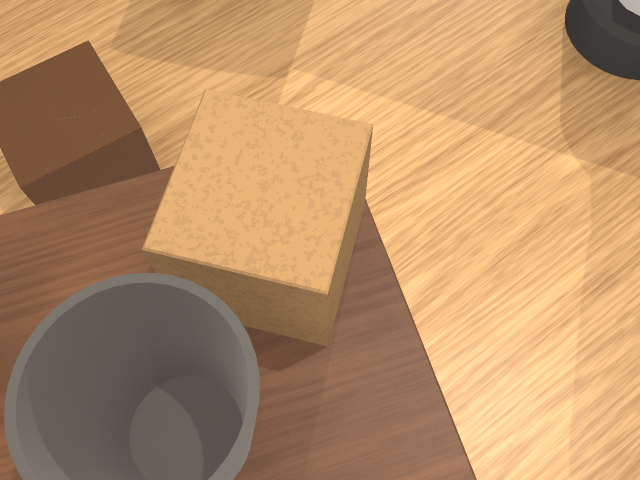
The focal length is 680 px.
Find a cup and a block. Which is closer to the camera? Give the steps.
Cup: at (134, 386), depth ≈ 24.7 cm
Block: at (69, 128), depth ≈ 31.9 cm
Depths: 24.7 < 31.9
Answer: cup
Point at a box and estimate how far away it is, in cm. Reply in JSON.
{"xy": [265, 211], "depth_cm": 22.2}
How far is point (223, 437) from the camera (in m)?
0.251
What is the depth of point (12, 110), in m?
0.324
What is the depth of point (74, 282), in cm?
28.1
